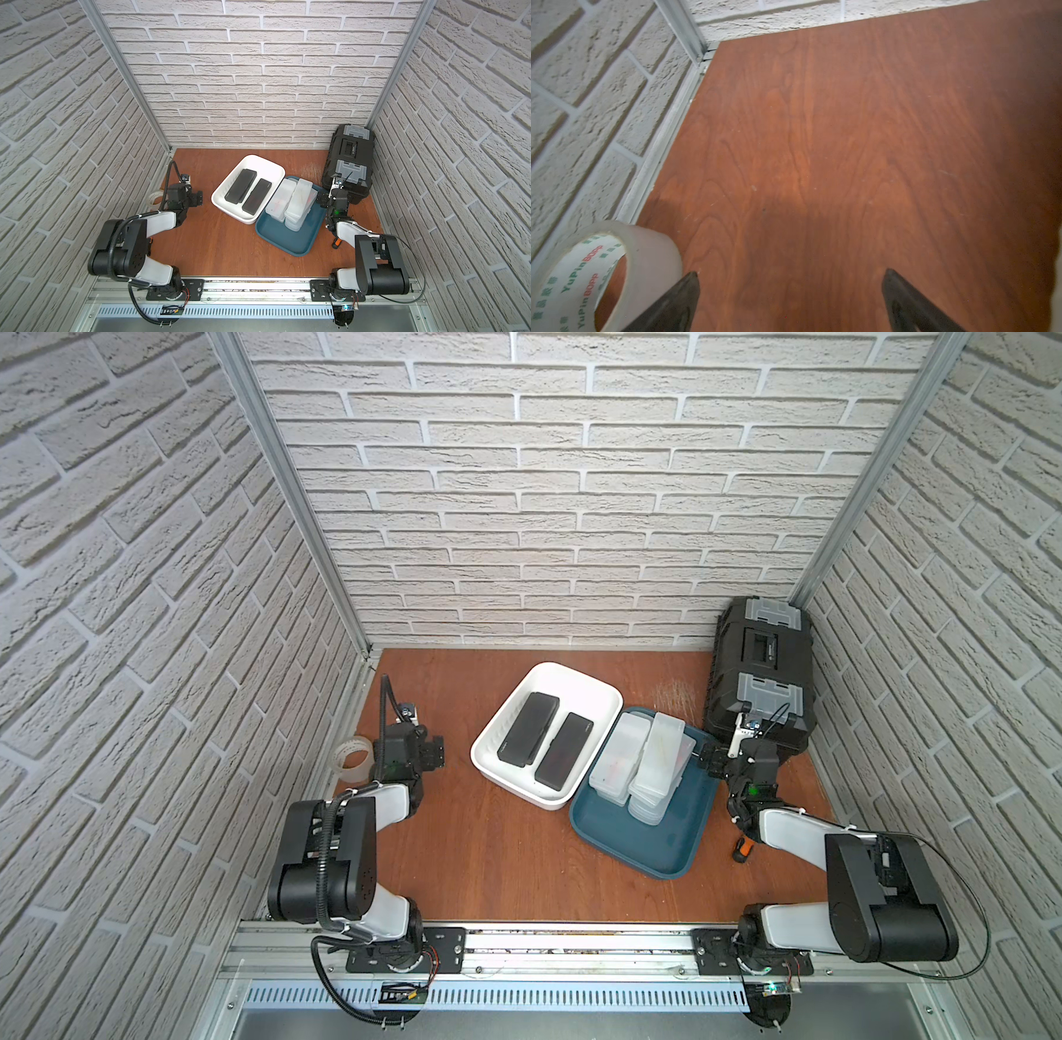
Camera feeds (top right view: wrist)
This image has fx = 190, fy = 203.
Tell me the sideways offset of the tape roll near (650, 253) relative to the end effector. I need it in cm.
Left 11.5 cm.
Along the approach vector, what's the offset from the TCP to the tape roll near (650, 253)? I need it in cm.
~4.4 cm.
